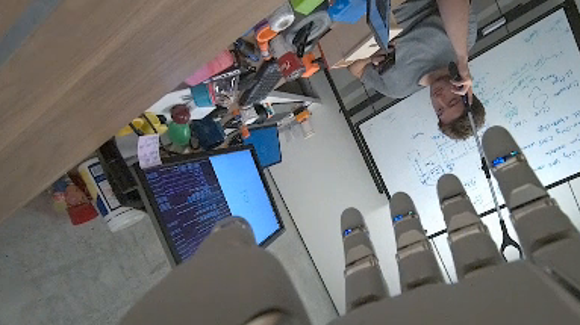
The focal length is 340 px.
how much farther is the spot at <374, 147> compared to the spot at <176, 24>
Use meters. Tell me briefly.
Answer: Approximately 1.54 m.
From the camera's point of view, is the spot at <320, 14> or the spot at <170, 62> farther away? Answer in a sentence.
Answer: It would be the spot at <320, 14>.
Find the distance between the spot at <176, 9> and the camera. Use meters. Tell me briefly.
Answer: Approximately 0.45 m.
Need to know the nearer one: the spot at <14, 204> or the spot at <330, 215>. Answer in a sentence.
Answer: The spot at <14, 204> is closer to the camera.
